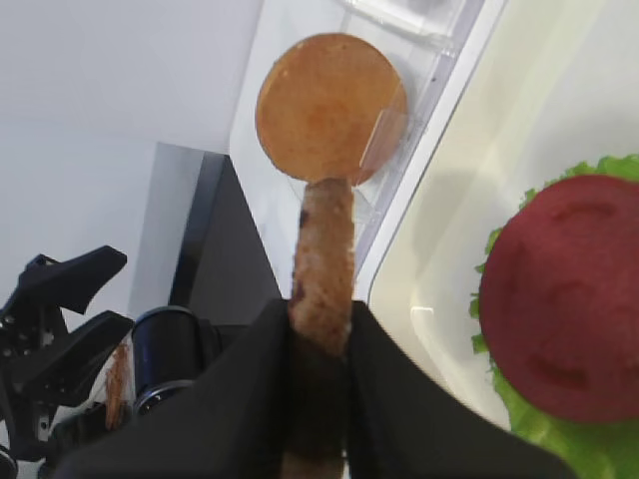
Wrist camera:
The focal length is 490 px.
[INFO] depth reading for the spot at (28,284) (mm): 365
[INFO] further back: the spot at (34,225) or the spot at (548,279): spot at (34,225)
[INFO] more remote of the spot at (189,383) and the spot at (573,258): spot at (189,383)
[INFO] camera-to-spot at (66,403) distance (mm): 340
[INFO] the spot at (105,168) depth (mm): 1131
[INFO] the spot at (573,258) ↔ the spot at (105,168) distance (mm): 1134
